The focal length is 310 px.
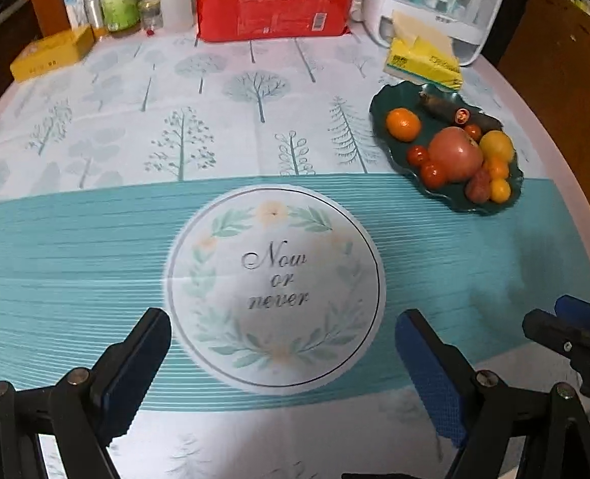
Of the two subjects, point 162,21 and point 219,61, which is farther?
point 162,21

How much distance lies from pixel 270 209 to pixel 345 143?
0.134 metres

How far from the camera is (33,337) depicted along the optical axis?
212mm

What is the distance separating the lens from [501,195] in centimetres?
31.4

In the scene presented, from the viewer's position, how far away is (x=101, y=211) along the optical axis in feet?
0.937

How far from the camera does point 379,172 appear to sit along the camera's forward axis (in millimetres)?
348

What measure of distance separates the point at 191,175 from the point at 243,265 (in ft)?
0.393

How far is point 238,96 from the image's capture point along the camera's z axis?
38.9cm

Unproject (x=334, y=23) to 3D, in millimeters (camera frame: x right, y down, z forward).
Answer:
(79, -403, 481)

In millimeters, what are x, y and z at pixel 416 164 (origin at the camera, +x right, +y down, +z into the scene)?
(142, -85, 337)

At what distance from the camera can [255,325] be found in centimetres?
25.3

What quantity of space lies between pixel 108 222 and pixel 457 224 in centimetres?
38.2

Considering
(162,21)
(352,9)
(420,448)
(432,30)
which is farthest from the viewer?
(352,9)

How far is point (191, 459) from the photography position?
19.2 centimetres

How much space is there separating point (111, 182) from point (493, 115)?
0.615 meters

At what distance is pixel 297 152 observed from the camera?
1.141 ft

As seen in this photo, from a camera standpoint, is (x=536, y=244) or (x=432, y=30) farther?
(x=432, y=30)

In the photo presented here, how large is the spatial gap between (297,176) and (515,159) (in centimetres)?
33.2

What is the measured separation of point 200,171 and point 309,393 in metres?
0.246

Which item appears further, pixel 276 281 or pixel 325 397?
pixel 276 281

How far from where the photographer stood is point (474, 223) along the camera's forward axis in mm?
330

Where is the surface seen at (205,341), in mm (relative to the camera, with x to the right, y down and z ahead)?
(-73, 85, 241)

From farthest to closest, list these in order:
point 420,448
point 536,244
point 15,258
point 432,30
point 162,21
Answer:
point 162,21 > point 432,30 > point 536,244 > point 15,258 > point 420,448
